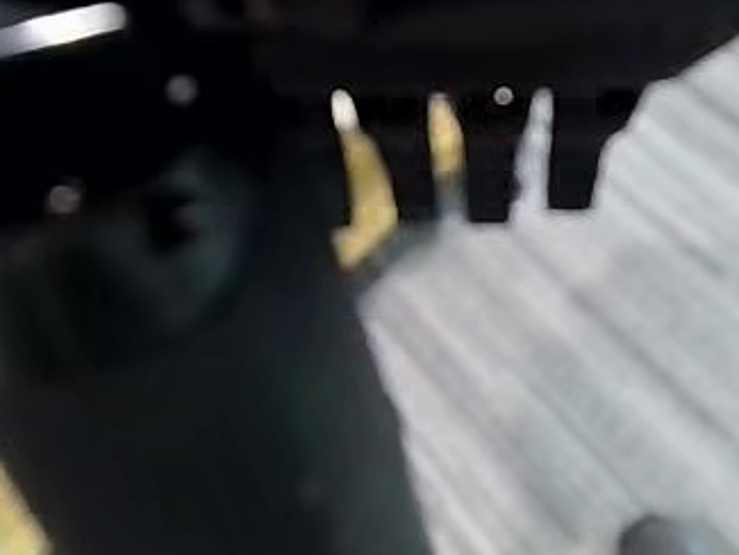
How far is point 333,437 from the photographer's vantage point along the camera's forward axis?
81mm

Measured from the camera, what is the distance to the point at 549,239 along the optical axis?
0.60m

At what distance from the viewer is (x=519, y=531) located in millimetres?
557

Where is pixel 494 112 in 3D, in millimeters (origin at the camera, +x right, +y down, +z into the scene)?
(20, -27, 108)

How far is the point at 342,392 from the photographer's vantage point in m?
0.08

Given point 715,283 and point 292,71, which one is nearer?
point 292,71

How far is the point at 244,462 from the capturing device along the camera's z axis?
0.07 m

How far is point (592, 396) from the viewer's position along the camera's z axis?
0.55 m

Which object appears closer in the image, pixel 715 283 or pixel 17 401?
pixel 17 401

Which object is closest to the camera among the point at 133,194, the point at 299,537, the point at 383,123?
the point at 133,194

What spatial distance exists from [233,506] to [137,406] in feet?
0.05

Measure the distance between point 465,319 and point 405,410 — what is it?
3.82 inches

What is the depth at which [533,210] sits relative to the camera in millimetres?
614

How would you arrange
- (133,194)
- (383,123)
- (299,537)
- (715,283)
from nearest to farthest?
(133,194) → (299,537) → (383,123) → (715,283)

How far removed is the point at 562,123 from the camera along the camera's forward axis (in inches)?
4.00

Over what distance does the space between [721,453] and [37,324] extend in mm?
547

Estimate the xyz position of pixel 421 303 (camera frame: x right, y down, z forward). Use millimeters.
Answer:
(51, 24, 642)

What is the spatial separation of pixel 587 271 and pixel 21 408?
55.7 centimetres

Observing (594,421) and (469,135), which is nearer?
(469,135)

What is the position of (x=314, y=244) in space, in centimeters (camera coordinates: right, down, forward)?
(-0.6, -0.4, 7.7)

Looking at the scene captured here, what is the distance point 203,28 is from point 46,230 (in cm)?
2.2

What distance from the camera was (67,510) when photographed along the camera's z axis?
0.259 feet

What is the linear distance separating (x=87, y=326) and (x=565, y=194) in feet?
0.28
